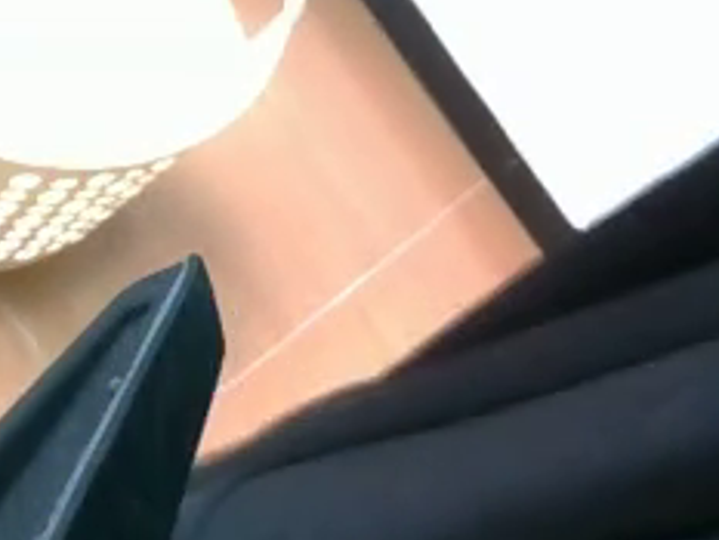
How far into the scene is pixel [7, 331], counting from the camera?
1.20 m from the camera.
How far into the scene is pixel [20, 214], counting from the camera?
1.03 m from the camera.
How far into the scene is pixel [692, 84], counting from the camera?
1.49 m from the camera.
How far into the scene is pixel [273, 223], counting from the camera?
1.48 m from the camera.
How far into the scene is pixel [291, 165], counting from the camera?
1.54 m from the camera.
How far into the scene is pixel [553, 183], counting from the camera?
1.73 m from the camera.
